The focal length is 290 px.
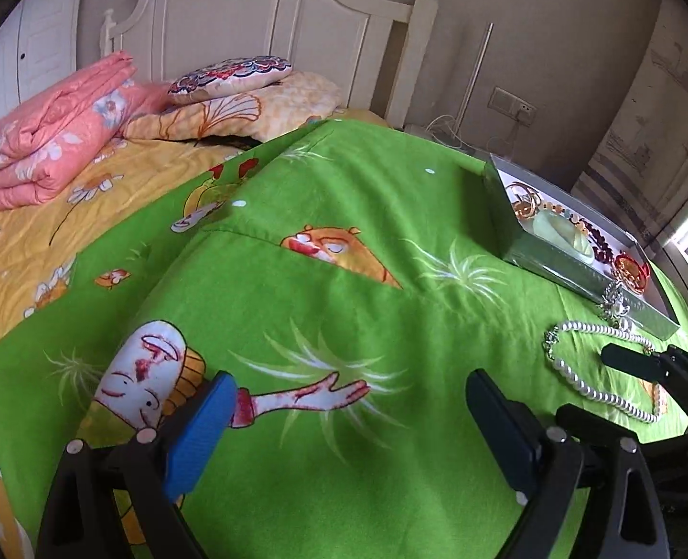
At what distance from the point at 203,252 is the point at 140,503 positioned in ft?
0.48

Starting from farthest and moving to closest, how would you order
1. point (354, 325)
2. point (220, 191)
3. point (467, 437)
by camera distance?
point (220, 191), point (354, 325), point (467, 437)

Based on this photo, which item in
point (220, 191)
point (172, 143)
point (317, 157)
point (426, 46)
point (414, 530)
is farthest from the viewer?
point (426, 46)

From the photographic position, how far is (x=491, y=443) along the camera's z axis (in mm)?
81

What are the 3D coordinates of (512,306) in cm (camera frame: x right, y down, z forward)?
(11.3, 1.7, 17.4)

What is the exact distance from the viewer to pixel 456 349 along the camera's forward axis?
0.14 metres

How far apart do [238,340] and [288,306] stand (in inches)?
1.22

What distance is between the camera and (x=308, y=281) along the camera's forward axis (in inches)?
6.24

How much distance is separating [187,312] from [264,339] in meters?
0.04

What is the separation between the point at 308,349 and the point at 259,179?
0.15 metres

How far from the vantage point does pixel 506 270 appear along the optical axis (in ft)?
0.65

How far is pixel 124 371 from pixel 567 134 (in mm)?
1258

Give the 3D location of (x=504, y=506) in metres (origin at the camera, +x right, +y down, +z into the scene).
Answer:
(0.073, 0.103, 0.089)

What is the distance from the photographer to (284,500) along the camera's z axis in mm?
85

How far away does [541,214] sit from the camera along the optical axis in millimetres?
239

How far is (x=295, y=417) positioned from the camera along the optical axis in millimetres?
110

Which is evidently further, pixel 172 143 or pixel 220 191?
pixel 172 143

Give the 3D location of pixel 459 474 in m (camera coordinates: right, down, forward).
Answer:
(0.050, 0.084, 0.100)

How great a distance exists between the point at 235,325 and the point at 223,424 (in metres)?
0.05

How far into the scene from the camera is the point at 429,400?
0.12 m

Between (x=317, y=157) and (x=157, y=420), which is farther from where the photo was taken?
(x=317, y=157)

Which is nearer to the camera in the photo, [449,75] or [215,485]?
[215,485]

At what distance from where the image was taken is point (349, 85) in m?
0.84
